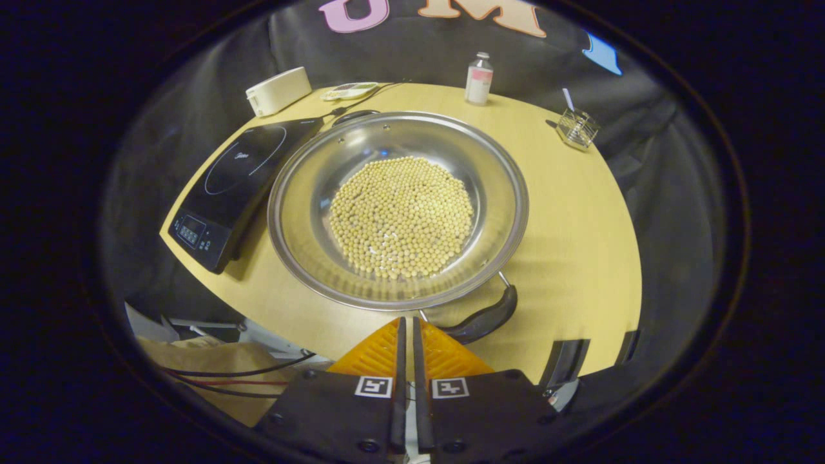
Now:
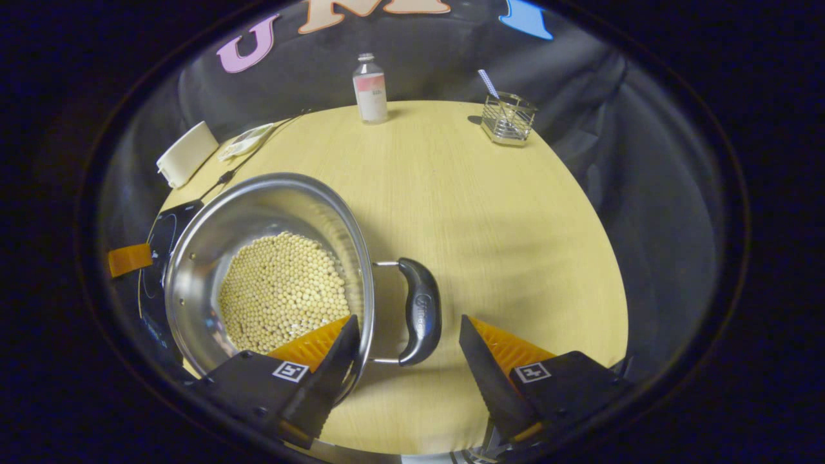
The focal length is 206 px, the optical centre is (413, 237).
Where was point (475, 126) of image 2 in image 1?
[551, 128]
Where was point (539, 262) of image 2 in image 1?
[587, 223]
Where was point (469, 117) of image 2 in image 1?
[546, 120]
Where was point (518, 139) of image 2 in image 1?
[582, 145]
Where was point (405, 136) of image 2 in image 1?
[502, 121]
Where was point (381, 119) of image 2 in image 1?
[482, 103]
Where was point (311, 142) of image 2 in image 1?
[424, 105]
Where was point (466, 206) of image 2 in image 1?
[546, 176]
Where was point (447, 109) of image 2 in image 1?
[530, 110]
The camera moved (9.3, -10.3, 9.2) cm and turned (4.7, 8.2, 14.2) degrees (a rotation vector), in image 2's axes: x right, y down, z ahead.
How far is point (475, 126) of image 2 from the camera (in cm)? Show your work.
Match in image 1: (551, 128)
Lens distortion: too large to triangulate
Estimated depth ≈ 38.7 cm
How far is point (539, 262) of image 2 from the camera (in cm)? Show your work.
Match in image 1: (587, 223)
Lens distortion: too large to triangulate
Estimated depth ≈ 20.3 cm
